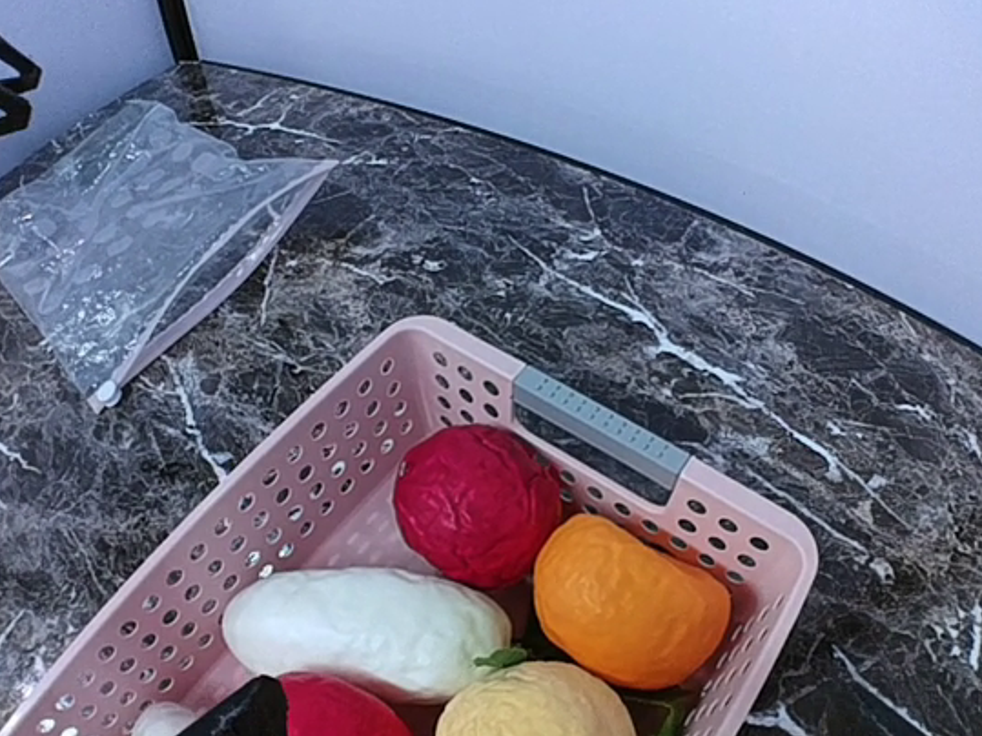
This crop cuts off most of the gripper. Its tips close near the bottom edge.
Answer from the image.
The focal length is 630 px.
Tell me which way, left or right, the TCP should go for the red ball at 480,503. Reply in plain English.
The side of the gripper that the red ball at 480,503 is on is the left.
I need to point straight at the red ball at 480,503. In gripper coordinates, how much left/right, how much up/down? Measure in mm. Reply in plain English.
To center the red ball at 480,503 on the tool axis, the gripper moves 30 millimeters to the left and 50 millimeters down.
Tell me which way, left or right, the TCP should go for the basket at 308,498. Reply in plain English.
The side of the gripper that the basket is on is the left.
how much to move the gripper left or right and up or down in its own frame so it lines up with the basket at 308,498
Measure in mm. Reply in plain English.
To line the gripper up with the basket at 308,498 in its own frame, it should move 114 millimeters to the left and 67 millimeters down.
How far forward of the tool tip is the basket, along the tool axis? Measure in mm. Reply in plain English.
In the pointing direction, the distance still to close between the jaws and the basket is 165 millimeters.
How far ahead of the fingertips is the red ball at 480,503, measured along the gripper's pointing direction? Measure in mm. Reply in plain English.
The remaining forward travel before the fingers are even with the red ball at 480,503 is 140 millimeters.
